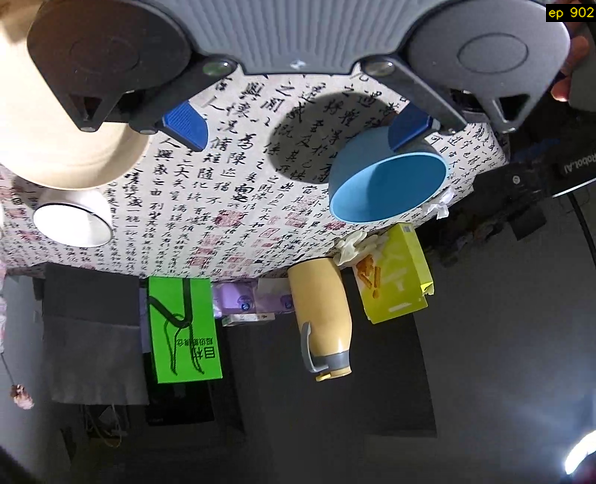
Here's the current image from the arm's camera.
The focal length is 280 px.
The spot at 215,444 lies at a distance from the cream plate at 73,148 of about 16.0ft.
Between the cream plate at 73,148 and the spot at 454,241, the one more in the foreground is the cream plate at 73,148.
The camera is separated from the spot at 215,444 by 10.3ft.
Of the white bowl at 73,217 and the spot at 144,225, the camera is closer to the white bowl at 73,217.
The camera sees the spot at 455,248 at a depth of 6.4ft.
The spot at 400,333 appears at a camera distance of 9.5ft.
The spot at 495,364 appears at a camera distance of 5.9ft.
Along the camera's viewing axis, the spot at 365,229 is 2.0ft out.
